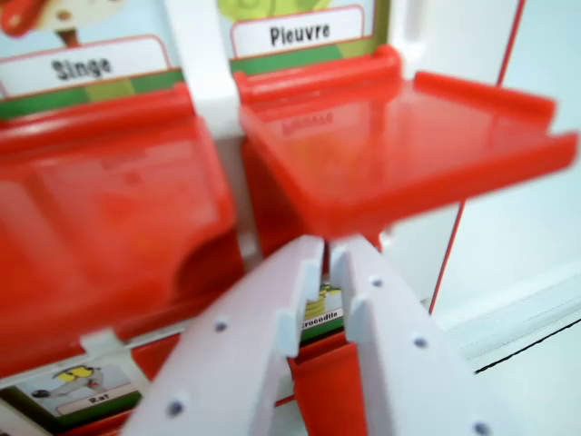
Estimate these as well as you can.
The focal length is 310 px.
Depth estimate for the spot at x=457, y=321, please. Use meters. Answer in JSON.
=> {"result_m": 0.125}
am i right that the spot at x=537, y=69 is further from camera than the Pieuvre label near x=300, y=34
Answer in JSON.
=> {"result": true}
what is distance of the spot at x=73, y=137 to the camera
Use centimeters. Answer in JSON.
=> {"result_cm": 4.1}
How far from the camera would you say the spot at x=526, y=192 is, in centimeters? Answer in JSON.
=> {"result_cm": 11.0}
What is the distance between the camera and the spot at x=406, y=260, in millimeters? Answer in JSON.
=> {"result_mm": 79}
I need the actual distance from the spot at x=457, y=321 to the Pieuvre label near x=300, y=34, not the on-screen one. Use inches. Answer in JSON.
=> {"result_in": 4.9}
